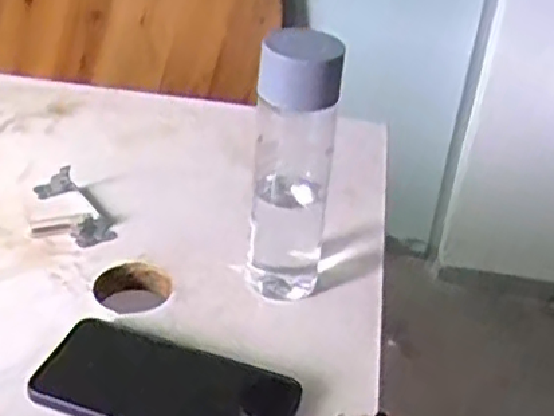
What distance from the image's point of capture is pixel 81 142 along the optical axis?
74.4 cm

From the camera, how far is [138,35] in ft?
5.064

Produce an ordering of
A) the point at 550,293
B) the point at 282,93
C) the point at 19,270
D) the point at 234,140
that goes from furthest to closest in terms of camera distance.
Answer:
1. the point at 550,293
2. the point at 234,140
3. the point at 19,270
4. the point at 282,93

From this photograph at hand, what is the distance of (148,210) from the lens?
2.209 ft

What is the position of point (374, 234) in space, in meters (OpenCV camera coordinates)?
(0.086, 0.023, 0.678)

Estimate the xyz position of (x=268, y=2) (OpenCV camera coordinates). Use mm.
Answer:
(-16, -412, 1535)

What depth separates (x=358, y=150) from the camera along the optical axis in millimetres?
748

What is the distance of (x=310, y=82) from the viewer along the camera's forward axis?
492 mm

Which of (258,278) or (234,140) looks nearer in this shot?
(258,278)

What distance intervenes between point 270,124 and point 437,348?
111.6cm

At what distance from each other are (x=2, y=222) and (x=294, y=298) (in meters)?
0.257

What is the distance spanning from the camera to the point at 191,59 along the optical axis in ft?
5.098

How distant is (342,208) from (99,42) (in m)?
0.982

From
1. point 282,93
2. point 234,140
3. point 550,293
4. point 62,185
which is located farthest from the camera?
point 550,293

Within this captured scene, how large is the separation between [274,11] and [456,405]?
2.938 ft

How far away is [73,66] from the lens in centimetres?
153.9

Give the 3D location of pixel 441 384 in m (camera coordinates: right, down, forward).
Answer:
(0.340, 0.364, 1.587)

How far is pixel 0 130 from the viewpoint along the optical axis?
0.791 m

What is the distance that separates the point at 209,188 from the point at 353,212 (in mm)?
135

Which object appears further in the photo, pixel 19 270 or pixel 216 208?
pixel 216 208

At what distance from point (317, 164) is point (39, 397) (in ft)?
0.805

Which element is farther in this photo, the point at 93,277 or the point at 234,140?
the point at 234,140

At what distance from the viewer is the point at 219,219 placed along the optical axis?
0.687 meters
